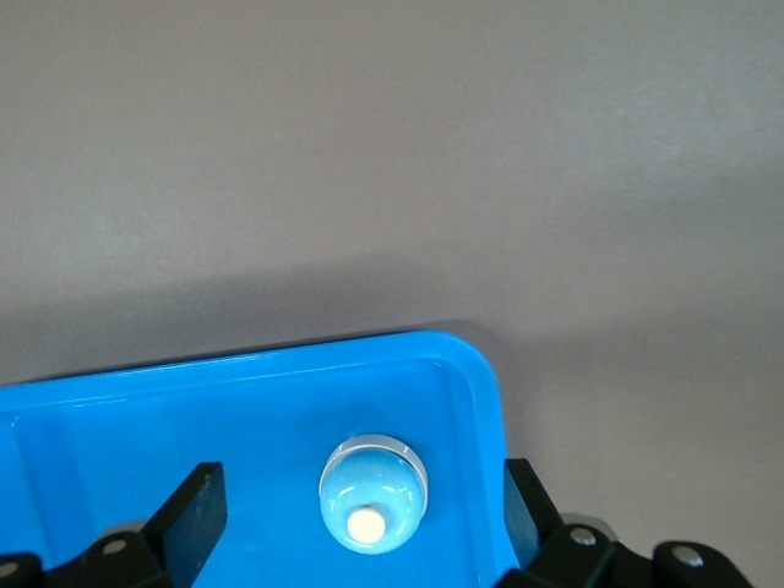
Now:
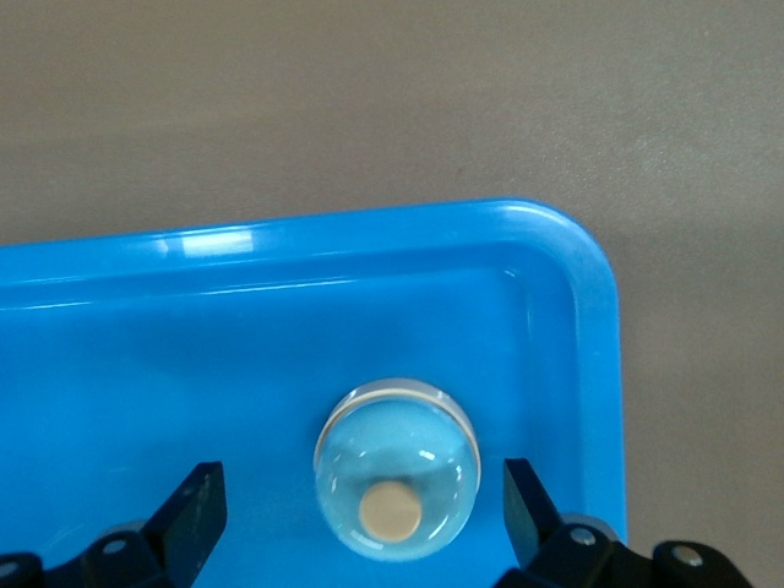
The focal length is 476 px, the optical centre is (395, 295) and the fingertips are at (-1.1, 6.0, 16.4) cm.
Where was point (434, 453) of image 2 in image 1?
[393, 486]
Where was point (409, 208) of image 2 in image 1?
[366, 339]
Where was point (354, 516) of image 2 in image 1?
[345, 528]
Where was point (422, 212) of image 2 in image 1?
[374, 341]
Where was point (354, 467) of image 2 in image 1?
[343, 496]
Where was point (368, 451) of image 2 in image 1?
[352, 486]
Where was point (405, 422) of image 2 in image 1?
[375, 467]
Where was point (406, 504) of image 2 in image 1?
[376, 519]
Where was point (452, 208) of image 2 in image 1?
[392, 338]
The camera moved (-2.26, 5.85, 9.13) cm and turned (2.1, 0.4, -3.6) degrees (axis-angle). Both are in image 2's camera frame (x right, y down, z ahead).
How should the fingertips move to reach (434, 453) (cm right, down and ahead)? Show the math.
Same point in image 1: (393, 486)
Lens distortion: small
With the camera's turn undone = (393, 486) rotated by (-2.1, -0.4, 3.6) degrees = (377, 506)
Parallax in x = 377 − 434 = -57 px
Pixels from centre = 377 − 395 = -18 px
Depth = (focal length × move right − pixels from centre × move ahead) ÷ parallax = (476 × (-2.26) − (-18) × 9.13) ÷ (-57) = (-1075.76 − (-164.34)) ÷ (-57) = -911.42 ÷ (-57) = 16.0 cm
Right of the camera = (x − centre x) × depth ÷ focal length = (434 − 395) × 16.0 ÷ 476 = 1.3 cm
Down from the camera = (y − centre y) × depth ÷ focal length = (453 − 295) × 16.0 ÷ 476 = 5.3 cm
Offset = (right, down, depth) − fingertips = (1.3, 5.3, 16.0) − (-1.1, 6.0, 16.4) = (2.4, -0.7, -0.4) cm
If I closed now, would that point be between the fingertips? maybe
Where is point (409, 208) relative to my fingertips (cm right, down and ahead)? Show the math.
Same point in image 1: (366, 339)
Lens distortion: small
With the camera's turn undone = (366, 339) rotated by (-2.1, -0.4, 3.6) degrees = (359, 355)
Parallax in y = 355 − 208 = 147 px
Pixels from centre = 355 − 295 = 60 px
Depth = (focal length × move down − pixels from centre × move ahead) ÷ parallax = (476 × 5.85 − 60 × 9.13) ÷ 147 = (2784.6 − 547.8) ÷ 147 = 2236.8 ÷ 147 = 15.2 cm
Right of the camera = (x − centre x) × depth ÷ focal length = (409 − 395) × 15.2 ÷ 476 = 0.4 cm
Down from the camera = (y − centre y) × depth ÷ focal length = (208 − 295) × 15.2 ÷ 476 = -2.8 cm
Offset = (right, down, depth) − fingertips = (0.4, -2.8, 15.2) − (-1.1, 6.0, 16.4) = (1.5, -8.8, -1.2) cm
If I closed now, would that point be between the fingertips? no
